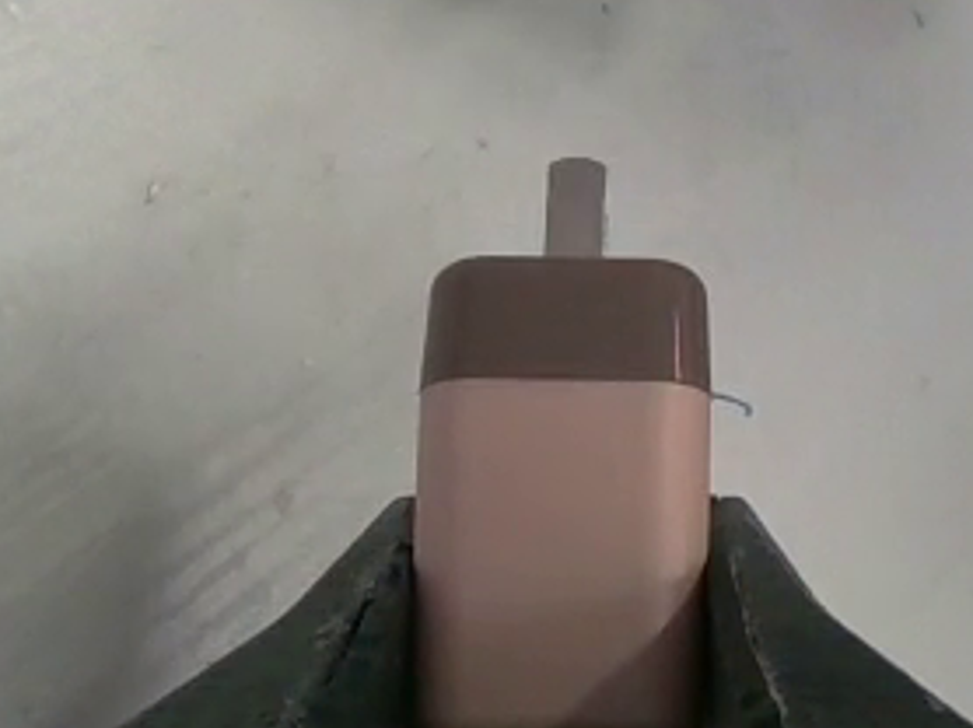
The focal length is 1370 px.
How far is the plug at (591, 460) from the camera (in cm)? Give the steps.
Physical size ≈ 2.6 cm
Opposite edges: (418, 460), (708, 460)
Apparent size = 708 - 418 = 290 px
Distance = focal length * physical size / apparent size = 1370 * 2.6 / 290 = 12.3 cm
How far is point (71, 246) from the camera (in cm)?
18.1
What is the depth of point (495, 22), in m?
0.24
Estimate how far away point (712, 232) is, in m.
0.27
